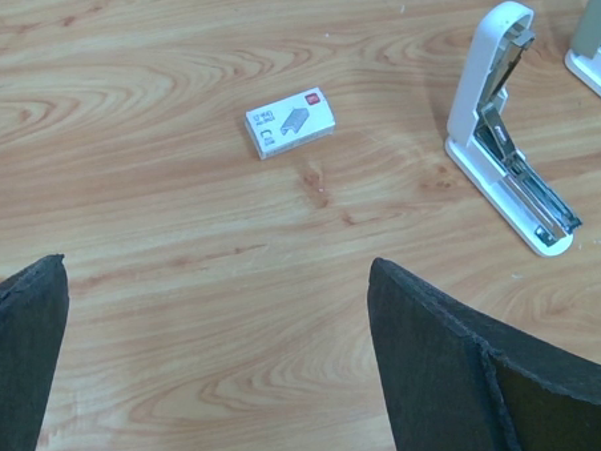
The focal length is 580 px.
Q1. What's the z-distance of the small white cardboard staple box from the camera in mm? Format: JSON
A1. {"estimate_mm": 381}

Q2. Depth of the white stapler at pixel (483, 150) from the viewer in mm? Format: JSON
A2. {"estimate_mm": 373}

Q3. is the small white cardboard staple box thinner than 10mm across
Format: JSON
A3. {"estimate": false}

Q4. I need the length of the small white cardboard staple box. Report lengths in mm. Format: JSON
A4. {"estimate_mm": 56}

